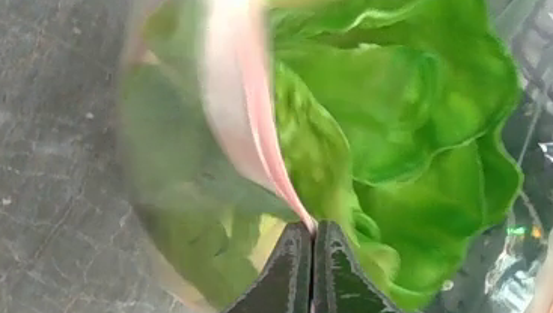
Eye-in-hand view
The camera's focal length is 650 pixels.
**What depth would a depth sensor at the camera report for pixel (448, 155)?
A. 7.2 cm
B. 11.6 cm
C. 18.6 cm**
C.

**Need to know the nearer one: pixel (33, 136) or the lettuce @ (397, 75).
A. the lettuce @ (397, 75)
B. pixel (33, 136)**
A.

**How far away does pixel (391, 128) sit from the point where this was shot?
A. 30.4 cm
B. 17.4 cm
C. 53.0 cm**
B.

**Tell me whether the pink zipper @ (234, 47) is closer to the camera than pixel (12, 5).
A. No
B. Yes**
B.

